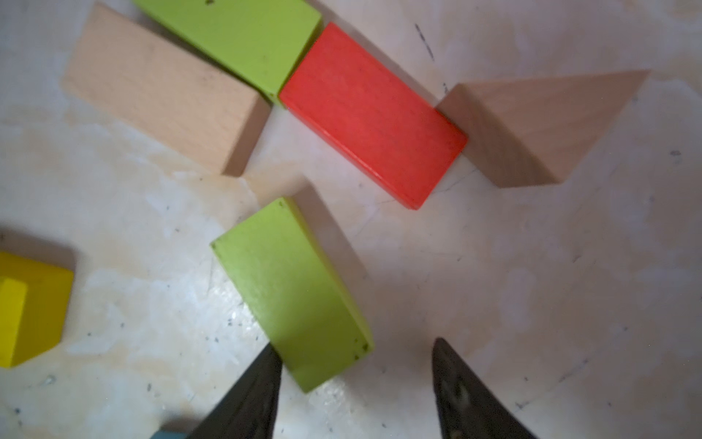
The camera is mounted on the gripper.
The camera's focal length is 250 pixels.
Give me the side offset to the loose lime green block seen at x=293, y=288, measured from the fingertips. Give it in mm. A rough figure will do.

21 millimeters left

I'm aiming for the tan block seen at x=163, y=88: left or right from here?

left

What distance lies between the red block seen at x=372, y=113 and the tips of the gripper? Give it in mm. A rough figure will do.

around 84 millimeters

How far forward is the tan block seen at x=163, y=88, measured from the fingertips along where the gripper points? Give it in mm. A rough figure will do.

around 29 millimeters

In the wrist cam view, is the loose lime green block seen at x=293, y=288 up or down from where the gripper points, and by how much? Give it in mm. A rough figure will do.

28 millimeters up

